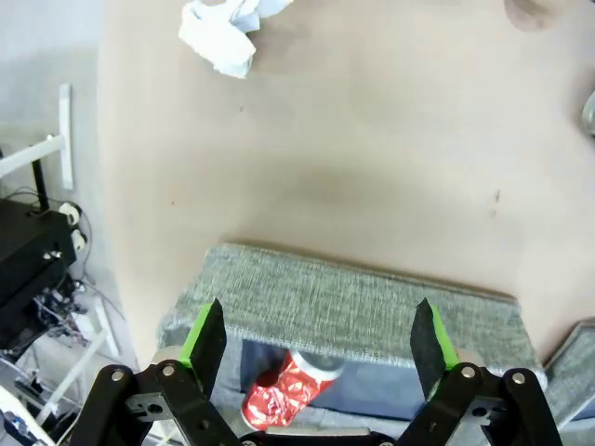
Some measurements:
Checking: how far is pixel x=307, y=196 from my camera right now? Round it.
Answer: 0.24 metres
how far between pixel x=401, y=189 and pixel x=59, y=327
Round it.
Answer: 2.50 metres
Now determine: pixel x=59, y=327 or pixel x=427, y=45, which is farther from the camera?
Answer: pixel x=59, y=327
dist pixel x=19, y=193 to pixel x=268, y=33? Round it.
Answer: 1.82 metres
